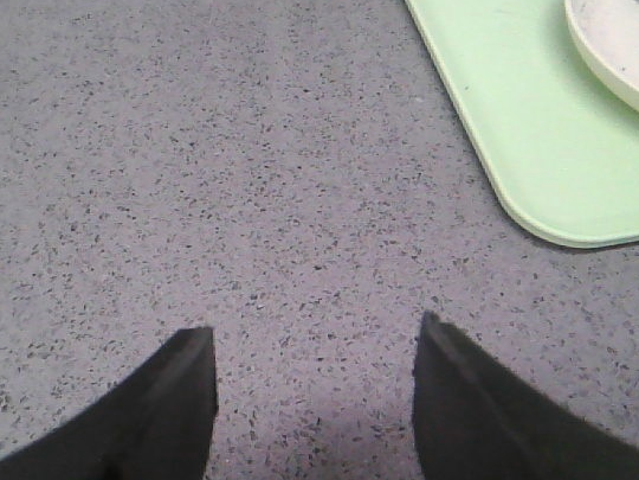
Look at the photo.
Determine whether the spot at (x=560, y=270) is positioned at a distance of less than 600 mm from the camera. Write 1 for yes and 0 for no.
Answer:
1
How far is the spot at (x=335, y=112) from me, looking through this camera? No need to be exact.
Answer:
318 mm from the camera.
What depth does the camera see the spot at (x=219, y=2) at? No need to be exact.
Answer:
372 mm from the camera.
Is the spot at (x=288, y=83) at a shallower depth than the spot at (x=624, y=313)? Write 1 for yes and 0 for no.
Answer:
0
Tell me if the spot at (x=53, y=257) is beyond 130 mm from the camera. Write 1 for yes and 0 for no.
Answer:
1
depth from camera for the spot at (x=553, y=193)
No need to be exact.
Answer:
Roughly 287 mm from the viewpoint.
